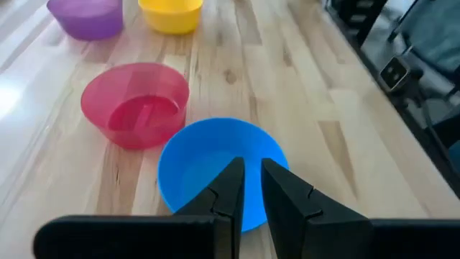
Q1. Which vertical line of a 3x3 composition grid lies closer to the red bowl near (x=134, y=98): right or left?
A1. Left

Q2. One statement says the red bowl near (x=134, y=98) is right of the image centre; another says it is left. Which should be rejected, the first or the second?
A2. The first

